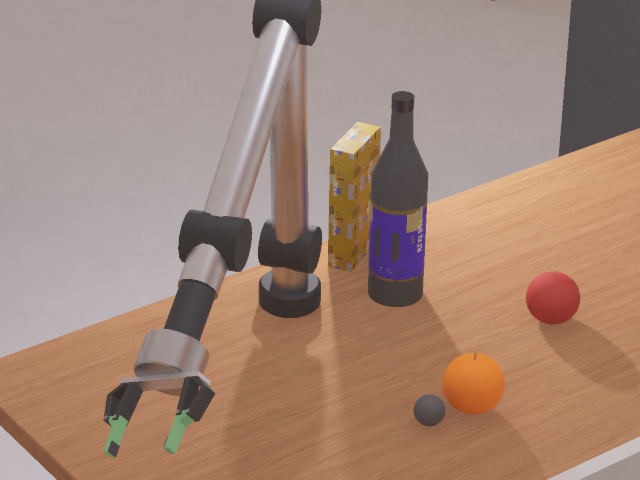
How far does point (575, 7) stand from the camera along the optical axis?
13.469ft

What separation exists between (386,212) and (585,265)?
343mm

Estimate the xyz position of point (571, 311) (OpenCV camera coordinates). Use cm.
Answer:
(33.5, 9.5, 277.1)

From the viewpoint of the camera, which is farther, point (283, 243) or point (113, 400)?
point (283, 243)

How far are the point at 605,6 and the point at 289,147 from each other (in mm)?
1517

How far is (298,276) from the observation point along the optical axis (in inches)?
109.85

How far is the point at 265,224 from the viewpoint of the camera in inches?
109.35

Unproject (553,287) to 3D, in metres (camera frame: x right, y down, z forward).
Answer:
(0.310, 0.063, 2.763)

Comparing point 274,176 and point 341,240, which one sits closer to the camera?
point 274,176

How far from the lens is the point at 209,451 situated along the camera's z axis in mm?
2537

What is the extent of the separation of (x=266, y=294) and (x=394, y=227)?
19.5 centimetres

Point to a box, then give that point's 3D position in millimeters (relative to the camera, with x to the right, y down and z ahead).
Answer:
(351, 195), at (43, -61, 2849)

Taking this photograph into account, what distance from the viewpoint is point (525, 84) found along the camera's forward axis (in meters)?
5.124

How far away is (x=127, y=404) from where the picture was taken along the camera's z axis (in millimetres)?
2380

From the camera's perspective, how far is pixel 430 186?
4.661 metres

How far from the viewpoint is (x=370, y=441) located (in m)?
2.560

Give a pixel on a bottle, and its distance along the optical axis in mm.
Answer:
[398,213], 2759 mm

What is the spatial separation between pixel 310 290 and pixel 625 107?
4.753ft

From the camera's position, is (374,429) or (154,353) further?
(374,429)
